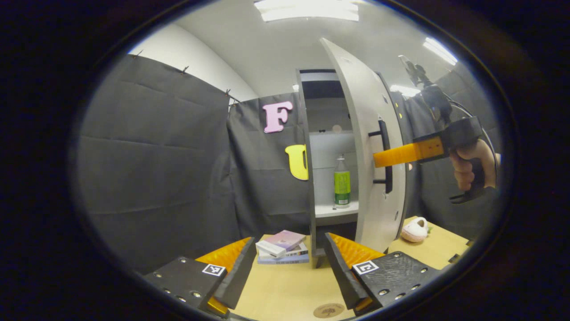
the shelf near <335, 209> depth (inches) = 19
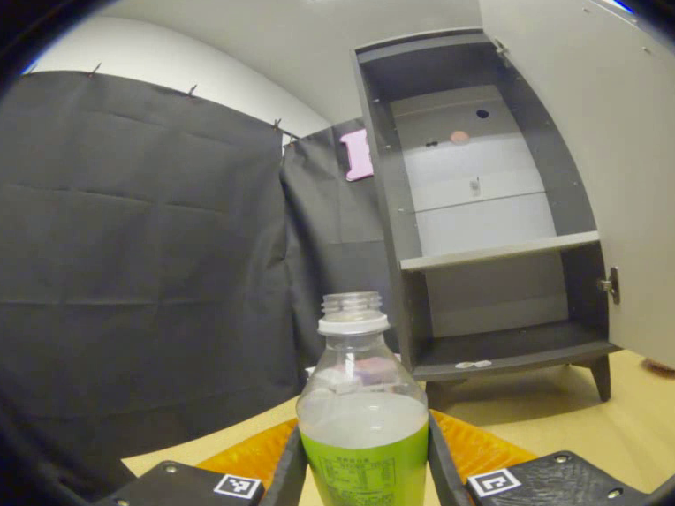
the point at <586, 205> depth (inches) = 14
